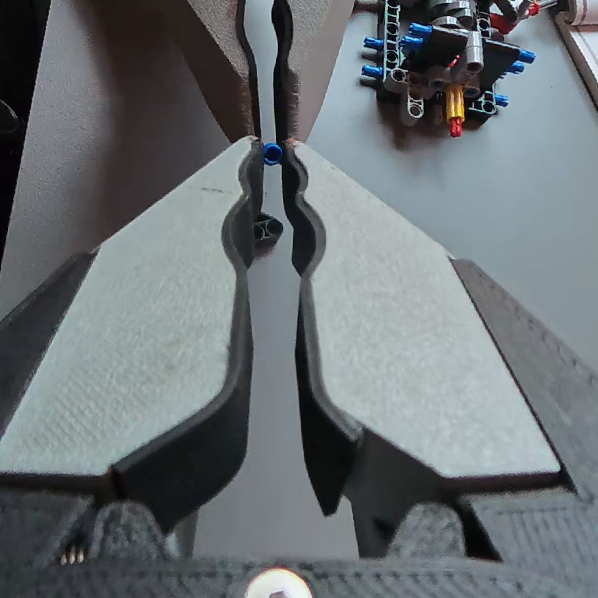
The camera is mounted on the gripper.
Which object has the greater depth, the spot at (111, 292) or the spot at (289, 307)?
The spot at (289, 307).
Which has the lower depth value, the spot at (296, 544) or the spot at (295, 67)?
The spot at (295, 67).
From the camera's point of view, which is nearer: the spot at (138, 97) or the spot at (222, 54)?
The spot at (222, 54).
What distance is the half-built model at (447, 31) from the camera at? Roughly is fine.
23cm.
